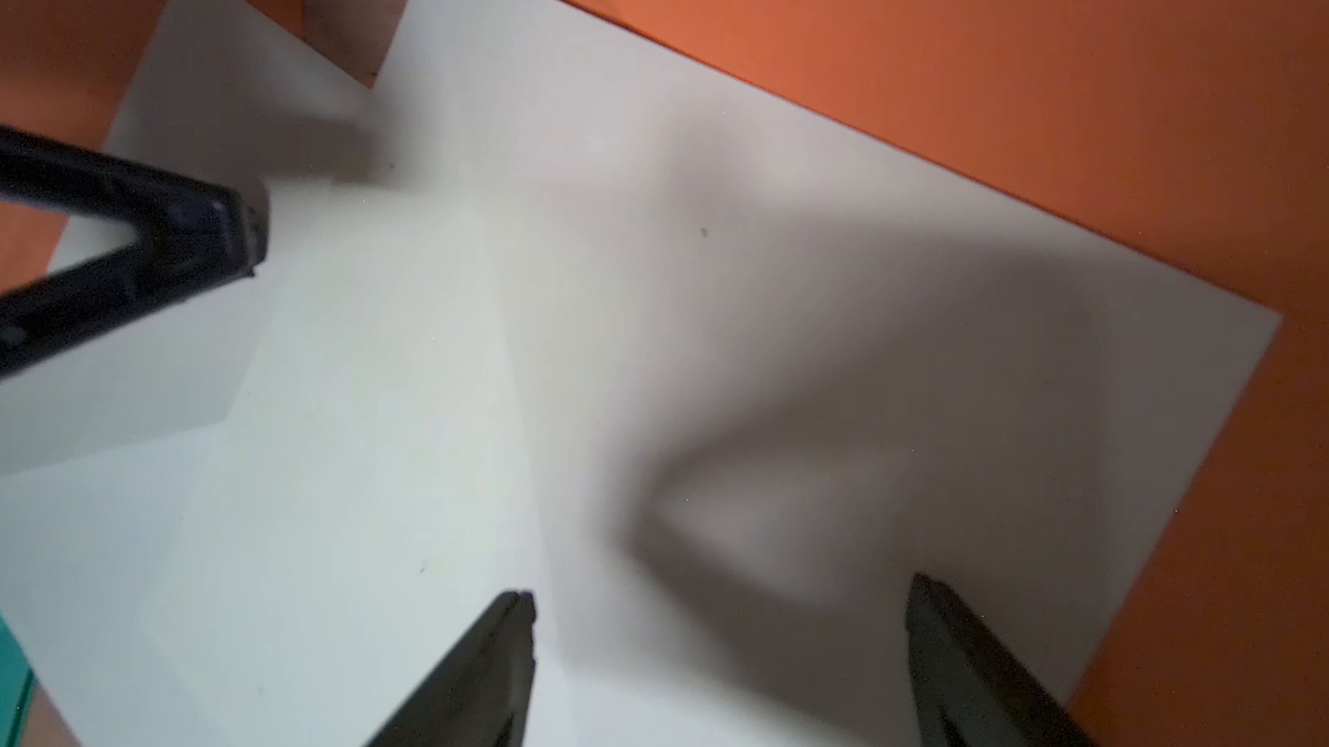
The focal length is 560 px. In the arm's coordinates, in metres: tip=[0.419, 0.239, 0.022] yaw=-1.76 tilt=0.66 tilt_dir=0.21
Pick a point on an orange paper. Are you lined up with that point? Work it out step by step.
Orange paper: at (1225, 89)
Spot straight below the gripper: (729, 592)
Offset right in the image ≈ 0.085 m
Offset up in the image ≈ 0.082 m
Image right, in the arm's axes = (cos(yaw), sin(yaw)) = (cos(-1.76), sin(-1.76)) = (-0.188, -0.982)
Image up, in the arm's axes = (-sin(yaw), cos(yaw)) = (0.982, -0.188)
Move = offset right * image right + offset up * image up = 0.085 * (-0.188, -0.982) + 0.082 * (0.982, -0.188) = (0.065, -0.099) m
Target = tip + move = (0.419, 0.239) + (0.065, -0.099) = (0.484, 0.140) m
Length of the move = sqrt(0.065^2 + (-0.099)^2) = 0.118 m
Lined up (within 0.02 m)? 0.118 >= 0.02, so no
